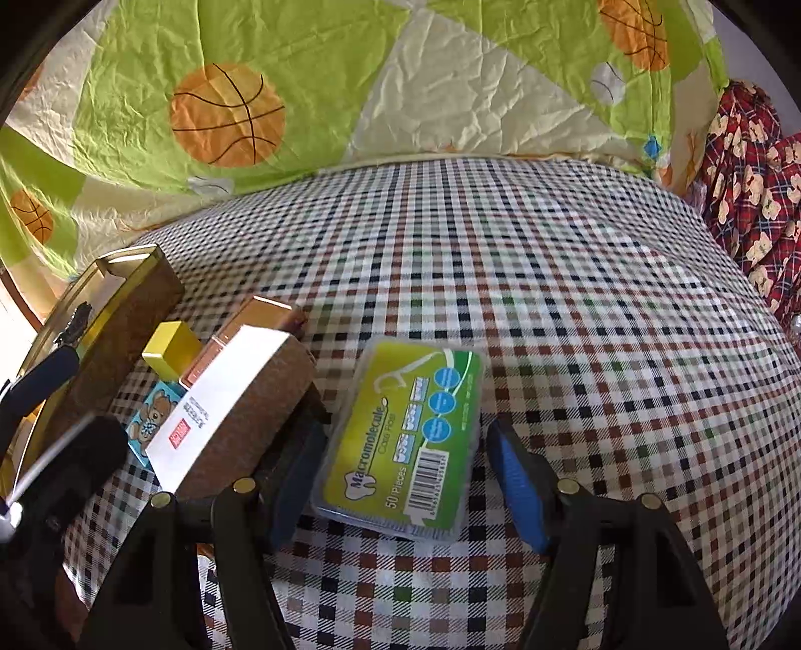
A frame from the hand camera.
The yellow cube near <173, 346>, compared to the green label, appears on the left side in the image.
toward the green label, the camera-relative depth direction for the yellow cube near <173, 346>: closer
